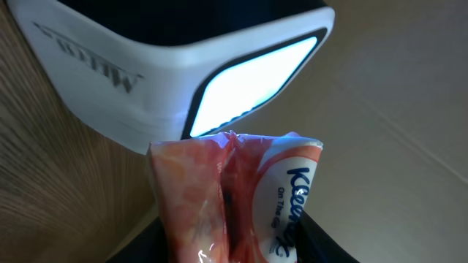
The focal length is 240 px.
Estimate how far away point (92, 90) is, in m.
0.097
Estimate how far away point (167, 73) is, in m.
0.076
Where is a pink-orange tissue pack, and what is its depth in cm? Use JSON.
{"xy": [232, 178], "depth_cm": 8.0}
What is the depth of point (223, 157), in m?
0.078
